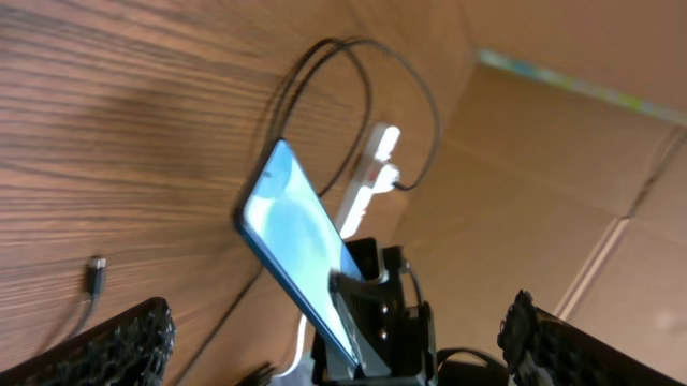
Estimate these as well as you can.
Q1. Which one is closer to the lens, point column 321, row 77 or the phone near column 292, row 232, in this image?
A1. The phone near column 292, row 232.

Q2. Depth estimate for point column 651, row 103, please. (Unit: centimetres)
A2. Roughly 68.9 centimetres.

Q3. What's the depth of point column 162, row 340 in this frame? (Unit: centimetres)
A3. Roughly 9.0 centimetres.

